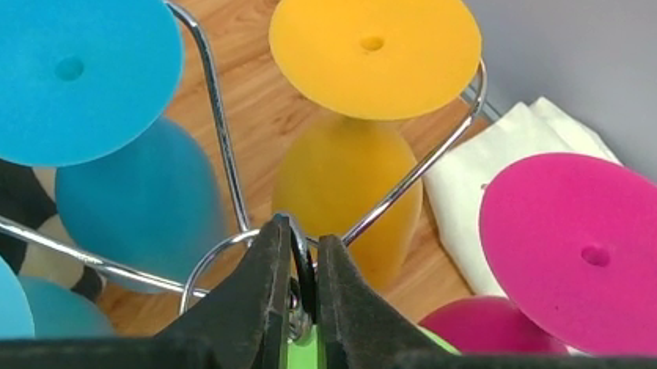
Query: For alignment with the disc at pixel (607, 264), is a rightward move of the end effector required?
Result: yep
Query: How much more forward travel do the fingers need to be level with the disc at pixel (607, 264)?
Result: 2 cm
